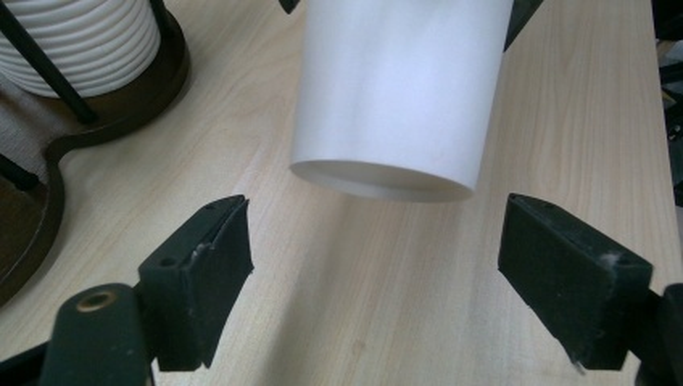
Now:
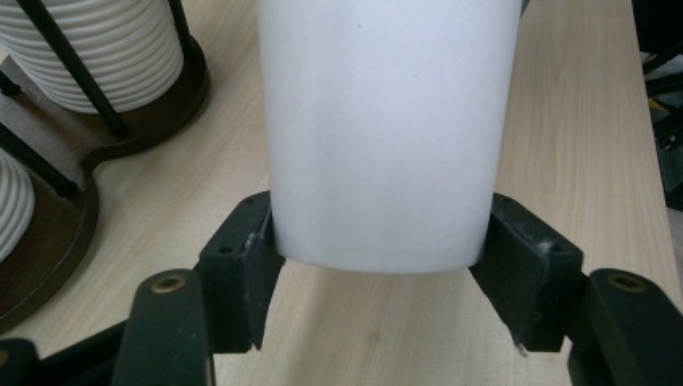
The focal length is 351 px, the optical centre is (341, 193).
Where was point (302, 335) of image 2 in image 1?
[281, 343]
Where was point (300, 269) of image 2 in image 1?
[281, 270]
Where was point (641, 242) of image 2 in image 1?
[648, 246]
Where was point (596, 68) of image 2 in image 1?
[608, 56]
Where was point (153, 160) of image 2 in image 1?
[126, 149]
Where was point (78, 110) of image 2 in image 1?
[41, 93]
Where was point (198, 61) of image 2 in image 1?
[177, 40]
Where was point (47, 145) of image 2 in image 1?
[6, 132]
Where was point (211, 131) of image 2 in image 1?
[190, 118]
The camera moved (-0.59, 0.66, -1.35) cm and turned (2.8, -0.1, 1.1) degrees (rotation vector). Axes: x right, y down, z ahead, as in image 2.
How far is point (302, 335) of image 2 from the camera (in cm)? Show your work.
Same point in image 1: (281, 343)
Lens distortion: small
Without the rotation = (281, 343) rotated by (-2.8, 0.1, -1.1) degrees = (283, 365)
Disparity in y = 365 - 335 = 30 px
Pixels from centre = 365 - 193 = 172 px
Depth = (focal length * move down - pixels from centre * move ahead) / disparity = (351 * 0.66 - 172 * (-1.35)) / 30 = (231.66 - (-232.2)) / 30 = 463.86 / 30 = 15.5 cm
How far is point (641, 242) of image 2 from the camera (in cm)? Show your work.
Same point in image 1: (648, 246)
Lens distortion: small
Without the rotation = (648, 246) rotated by (-2.8, 0.1, -1.1) degrees = (653, 258)
Disparity in y = 258 - 242 = 16 px
Pixels from centre = 258 - 193 = 65 px
Depth = (focal length * move down - pixels from centre * move ahead) / disparity = (351 * 0.66 - 65 * (-1.35)) / 16 = (231.66 - (-87.75)) / 16 = 319.41 / 16 = 20.0 cm
